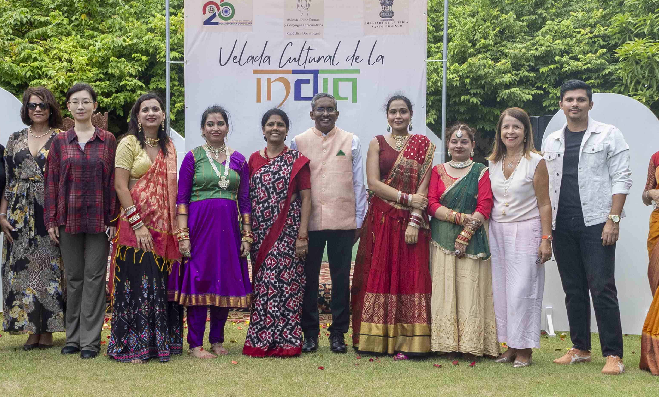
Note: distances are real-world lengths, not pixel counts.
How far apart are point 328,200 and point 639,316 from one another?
266cm

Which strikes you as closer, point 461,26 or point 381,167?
point 381,167

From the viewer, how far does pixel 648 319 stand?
4527 mm

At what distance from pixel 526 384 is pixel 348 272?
4.16 feet

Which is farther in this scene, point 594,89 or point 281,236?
point 594,89

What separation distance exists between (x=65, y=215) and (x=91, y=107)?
0.66 m

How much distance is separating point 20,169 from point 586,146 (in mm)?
3434

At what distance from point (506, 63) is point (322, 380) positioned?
9.24 m

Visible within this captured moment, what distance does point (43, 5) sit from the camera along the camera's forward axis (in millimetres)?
11691

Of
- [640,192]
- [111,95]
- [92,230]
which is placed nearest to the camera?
[92,230]

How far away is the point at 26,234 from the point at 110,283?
59 cm

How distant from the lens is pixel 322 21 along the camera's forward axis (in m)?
6.10

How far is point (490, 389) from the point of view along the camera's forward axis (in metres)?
4.12

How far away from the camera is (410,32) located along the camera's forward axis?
608cm

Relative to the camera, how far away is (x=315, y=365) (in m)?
4.54

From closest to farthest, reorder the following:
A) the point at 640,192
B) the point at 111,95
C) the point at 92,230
the point at 92,230
the point at 640,192
the point at 111,95

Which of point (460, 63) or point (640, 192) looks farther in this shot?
point (460, 63)

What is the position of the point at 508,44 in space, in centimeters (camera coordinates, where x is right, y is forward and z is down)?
(295, 1286, -256)

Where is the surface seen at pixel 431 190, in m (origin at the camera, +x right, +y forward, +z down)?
(0.62, 4.74, -0.05)

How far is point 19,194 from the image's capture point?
4.65m

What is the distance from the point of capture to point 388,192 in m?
4.68

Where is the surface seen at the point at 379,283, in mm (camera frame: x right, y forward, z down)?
(306, 4745, 521)

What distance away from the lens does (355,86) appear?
611cm
